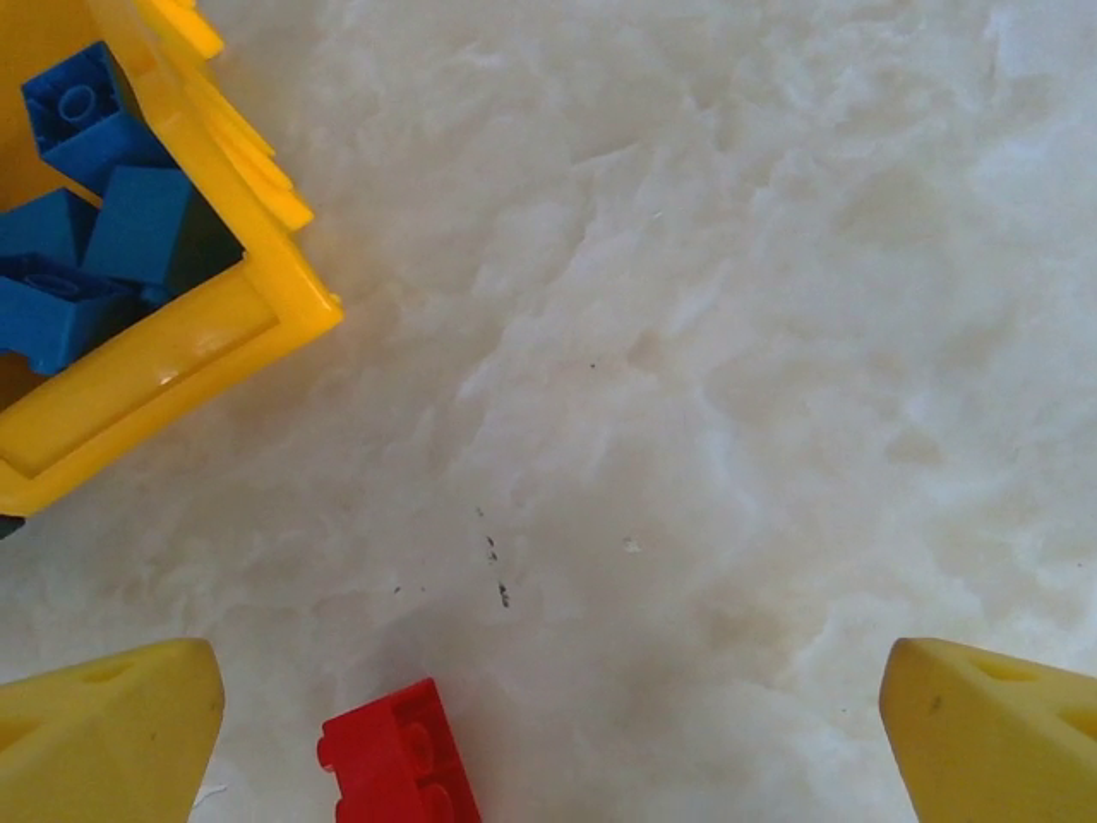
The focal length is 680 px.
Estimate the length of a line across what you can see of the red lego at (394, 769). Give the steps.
Actual span ≈ 3.3 cm
Opposite edges: (340, 788), (457, 749)
Span in pixels = sqrt((457 - 340)^2 + (788 - 749)^2) = 123 px
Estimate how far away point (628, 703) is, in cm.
18.5
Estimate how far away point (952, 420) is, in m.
0.18
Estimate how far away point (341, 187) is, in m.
0.24
